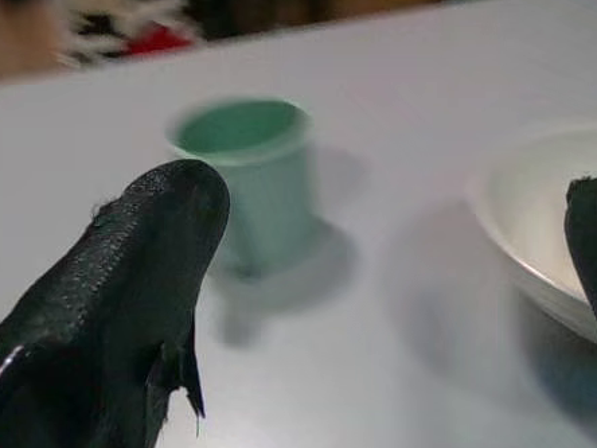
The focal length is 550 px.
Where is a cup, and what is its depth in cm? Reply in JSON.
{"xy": [258, 237], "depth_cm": 31.3}
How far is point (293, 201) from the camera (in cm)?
31.6
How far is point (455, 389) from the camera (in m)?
0.259
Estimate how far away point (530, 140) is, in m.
0.326
